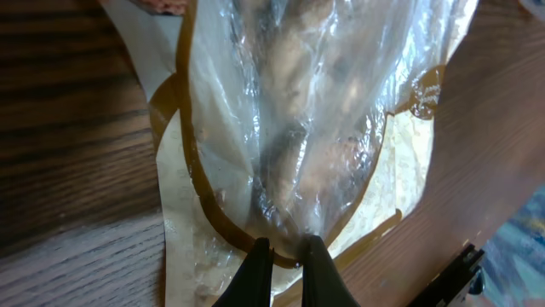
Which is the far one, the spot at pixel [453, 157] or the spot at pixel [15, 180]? My answer is the spot at pixel [453, 157].
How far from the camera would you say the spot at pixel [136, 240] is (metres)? 0.09m from the camera.
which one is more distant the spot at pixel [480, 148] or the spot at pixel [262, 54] The spot at pixel [480, 148].
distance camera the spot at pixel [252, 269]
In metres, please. It's roughly 0.07m from the lens.
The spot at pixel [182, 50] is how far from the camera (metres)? Depth: 0.07m.
